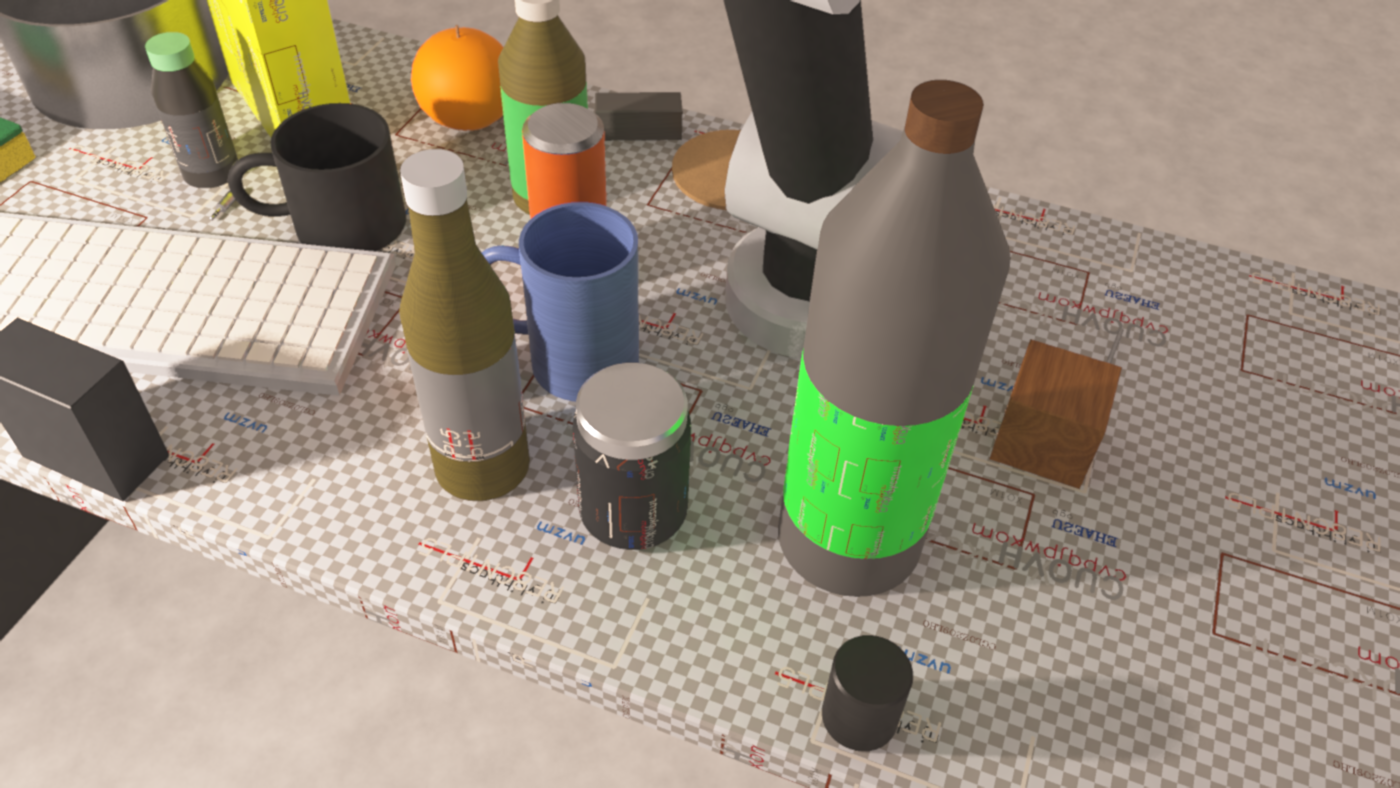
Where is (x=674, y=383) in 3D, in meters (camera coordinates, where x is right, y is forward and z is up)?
(-0.014, 0.655, 0.006)

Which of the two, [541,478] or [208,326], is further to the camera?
[208,326]

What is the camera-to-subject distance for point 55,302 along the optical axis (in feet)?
2.624

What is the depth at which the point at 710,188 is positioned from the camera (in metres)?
0.926

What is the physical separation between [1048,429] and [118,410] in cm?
55.3

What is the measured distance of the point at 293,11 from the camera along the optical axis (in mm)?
843

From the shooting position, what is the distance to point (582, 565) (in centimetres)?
69.3

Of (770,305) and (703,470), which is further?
(770,305)

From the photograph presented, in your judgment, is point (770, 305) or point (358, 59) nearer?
point (770, 305)

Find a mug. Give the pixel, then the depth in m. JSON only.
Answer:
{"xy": [576, 308], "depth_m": 0.714}

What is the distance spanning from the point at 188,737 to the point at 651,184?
0.947 metres

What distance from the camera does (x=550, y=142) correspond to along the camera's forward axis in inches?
29.34

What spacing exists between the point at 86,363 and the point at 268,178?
296 millimetres

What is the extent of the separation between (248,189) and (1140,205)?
1.706 metres

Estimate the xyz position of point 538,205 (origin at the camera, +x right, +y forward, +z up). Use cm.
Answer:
(-10.8, 78.4, 12.6)

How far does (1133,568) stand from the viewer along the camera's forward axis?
70.5cm

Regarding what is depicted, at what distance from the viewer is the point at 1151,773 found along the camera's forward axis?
61.9 centimetres

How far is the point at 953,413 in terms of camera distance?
57.8 cm
